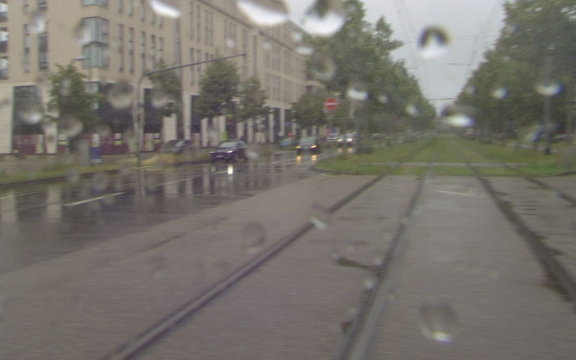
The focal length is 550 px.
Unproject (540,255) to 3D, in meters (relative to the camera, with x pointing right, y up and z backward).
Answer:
(3.05, -0.87, -7.27)

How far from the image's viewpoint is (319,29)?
104 feet

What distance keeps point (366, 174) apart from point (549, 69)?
1962cm

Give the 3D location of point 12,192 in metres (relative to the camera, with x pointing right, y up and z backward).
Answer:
(-10.63, -0.49, -19.95)

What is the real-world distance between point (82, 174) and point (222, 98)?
2111cm

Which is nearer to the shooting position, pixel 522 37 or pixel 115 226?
pixel 115 226

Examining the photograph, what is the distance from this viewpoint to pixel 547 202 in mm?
12665

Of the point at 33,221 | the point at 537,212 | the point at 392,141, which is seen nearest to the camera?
the point at 33,221

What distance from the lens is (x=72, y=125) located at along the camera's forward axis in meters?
25.8

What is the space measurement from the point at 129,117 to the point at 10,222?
156ft

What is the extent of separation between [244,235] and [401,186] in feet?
28.6

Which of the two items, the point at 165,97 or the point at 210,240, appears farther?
the point at 165,97

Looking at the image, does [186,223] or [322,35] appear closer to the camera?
[186,223]

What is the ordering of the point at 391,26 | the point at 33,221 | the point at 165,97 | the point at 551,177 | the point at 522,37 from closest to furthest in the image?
the point at 33,221 → the point at 551,177 → the point at 522,37 → the point at 165,97 → the point at 391,26

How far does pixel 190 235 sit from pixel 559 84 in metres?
34.4

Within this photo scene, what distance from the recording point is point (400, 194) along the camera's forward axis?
13852 mm

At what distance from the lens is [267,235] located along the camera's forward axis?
8.16 m

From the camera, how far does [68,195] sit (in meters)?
25.7

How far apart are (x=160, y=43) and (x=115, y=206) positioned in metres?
52.3

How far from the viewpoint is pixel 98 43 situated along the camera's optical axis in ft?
163

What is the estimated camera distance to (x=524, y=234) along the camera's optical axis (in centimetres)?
855

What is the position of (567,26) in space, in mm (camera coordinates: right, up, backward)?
(13178, 7107, -27807)

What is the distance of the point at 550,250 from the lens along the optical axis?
7.70 metres
